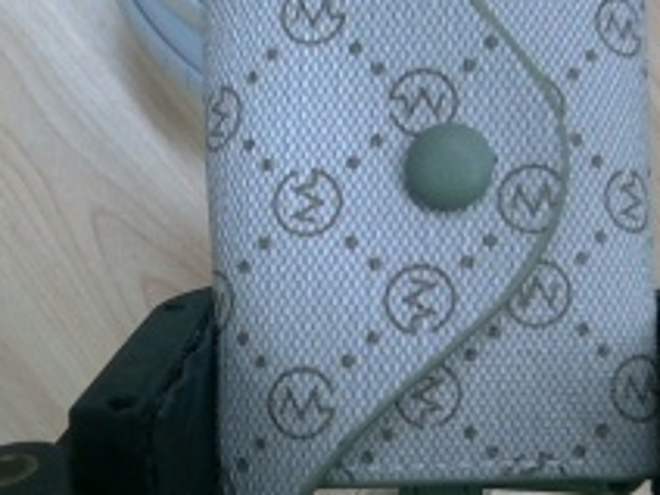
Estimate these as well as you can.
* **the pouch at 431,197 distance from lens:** 79 mm
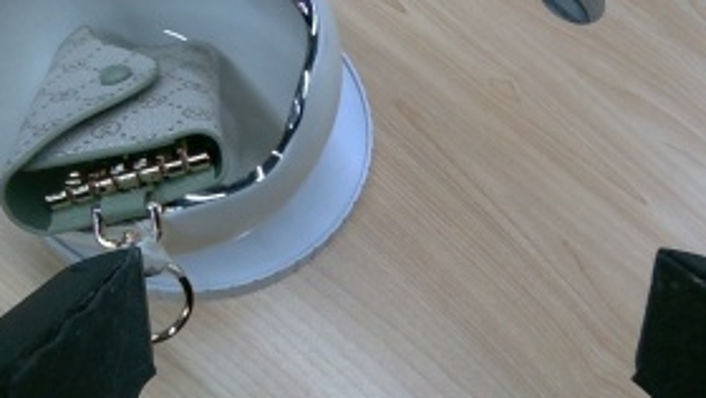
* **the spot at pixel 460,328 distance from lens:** 254 mm
